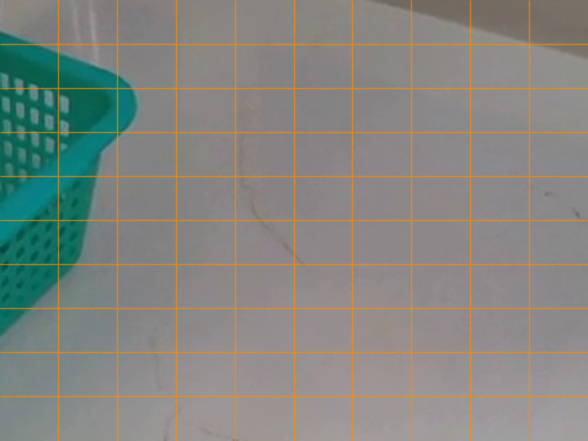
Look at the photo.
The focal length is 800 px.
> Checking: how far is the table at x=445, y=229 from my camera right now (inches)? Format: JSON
{"answer_in": 19.4}
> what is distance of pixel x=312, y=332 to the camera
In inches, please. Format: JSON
{"answer_in": 16.8}
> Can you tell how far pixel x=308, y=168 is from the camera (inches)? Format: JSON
{"answer_in": 20.9}
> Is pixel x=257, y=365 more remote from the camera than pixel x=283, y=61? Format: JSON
{"answer": false}
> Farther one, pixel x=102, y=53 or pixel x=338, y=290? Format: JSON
{"answer": "pixel x=102, y=53"}
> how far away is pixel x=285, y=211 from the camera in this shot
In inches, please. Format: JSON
{"answer_in": 19.6}
